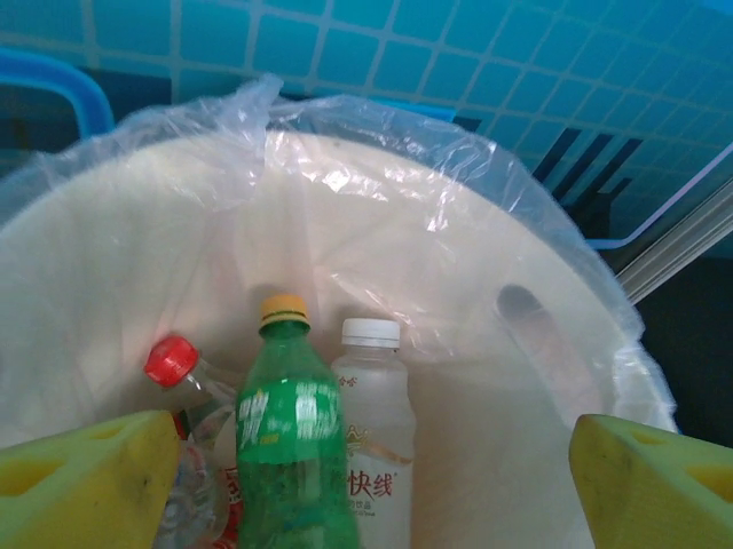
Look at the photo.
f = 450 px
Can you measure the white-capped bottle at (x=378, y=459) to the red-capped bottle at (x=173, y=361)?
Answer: 141 millimetres
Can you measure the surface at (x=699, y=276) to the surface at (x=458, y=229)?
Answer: 519 millimetres
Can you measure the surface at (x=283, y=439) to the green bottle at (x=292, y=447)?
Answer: 6 millimetres
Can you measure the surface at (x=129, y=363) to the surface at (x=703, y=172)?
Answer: 593 millimetres
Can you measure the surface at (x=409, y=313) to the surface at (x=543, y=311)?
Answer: 94 millimetres
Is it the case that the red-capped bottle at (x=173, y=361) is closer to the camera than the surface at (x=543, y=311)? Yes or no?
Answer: no
